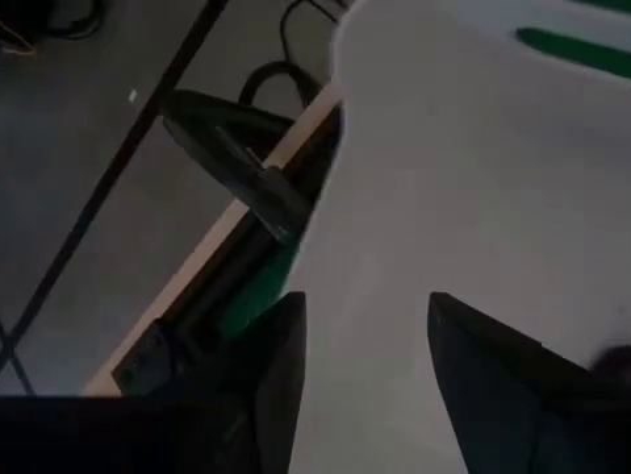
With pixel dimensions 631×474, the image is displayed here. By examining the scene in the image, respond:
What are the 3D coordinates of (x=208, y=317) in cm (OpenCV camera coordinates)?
(-6.0, 4.6, 24.4)

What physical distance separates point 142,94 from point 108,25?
0.328 m

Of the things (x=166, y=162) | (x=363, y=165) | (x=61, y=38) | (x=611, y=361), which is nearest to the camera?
(x=611, y=361)

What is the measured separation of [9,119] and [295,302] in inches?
93.93

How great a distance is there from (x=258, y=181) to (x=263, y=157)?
3.1 centimetres

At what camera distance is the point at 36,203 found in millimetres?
1885

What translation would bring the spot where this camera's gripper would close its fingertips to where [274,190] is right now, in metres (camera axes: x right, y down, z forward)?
(-0.034, -0.041, 0.086)

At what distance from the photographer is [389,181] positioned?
198 mm

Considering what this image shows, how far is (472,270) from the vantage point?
0.181m

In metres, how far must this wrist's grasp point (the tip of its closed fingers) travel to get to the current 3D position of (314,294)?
0.110

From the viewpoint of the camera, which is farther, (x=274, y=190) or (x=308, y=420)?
(x=308, y=420)

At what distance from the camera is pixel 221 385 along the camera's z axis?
0.062m

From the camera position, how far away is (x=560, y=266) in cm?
16.3

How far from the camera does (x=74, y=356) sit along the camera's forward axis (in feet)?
5.869

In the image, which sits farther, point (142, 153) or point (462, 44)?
point (142, 153)

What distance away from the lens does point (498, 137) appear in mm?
173

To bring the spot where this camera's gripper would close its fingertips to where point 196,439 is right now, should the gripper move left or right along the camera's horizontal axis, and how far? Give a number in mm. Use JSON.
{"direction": "left", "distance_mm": 26}

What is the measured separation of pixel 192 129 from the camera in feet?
0.682

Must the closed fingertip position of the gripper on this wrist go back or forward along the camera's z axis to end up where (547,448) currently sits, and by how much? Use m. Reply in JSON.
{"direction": "back", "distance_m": 0.052}

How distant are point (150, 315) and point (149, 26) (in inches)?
58.84

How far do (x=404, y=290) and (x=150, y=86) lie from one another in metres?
1.509

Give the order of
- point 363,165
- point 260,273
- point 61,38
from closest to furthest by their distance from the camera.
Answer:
point 363,165, point 260,273, point 61,38

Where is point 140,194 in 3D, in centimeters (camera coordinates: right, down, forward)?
(-61.3, -15.0, 151.8)

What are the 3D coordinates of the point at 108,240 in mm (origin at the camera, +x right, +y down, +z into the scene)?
(-774, 12, 1625)

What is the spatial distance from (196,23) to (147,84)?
0.283 meters

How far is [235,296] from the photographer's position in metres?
0.245

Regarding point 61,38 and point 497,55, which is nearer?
point 497,55
